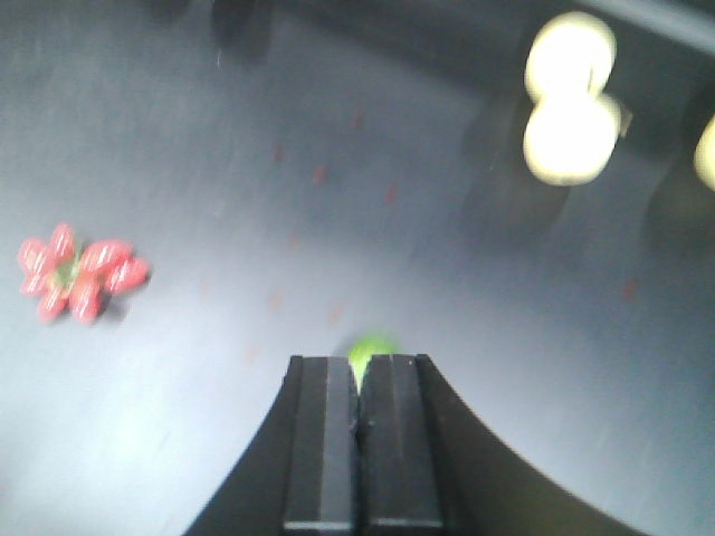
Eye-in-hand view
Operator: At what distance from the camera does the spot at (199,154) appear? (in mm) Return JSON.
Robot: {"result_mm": 549}
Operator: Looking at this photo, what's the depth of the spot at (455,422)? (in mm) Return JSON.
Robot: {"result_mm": 90}
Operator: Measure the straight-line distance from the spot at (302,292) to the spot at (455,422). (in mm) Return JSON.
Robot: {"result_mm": 420}
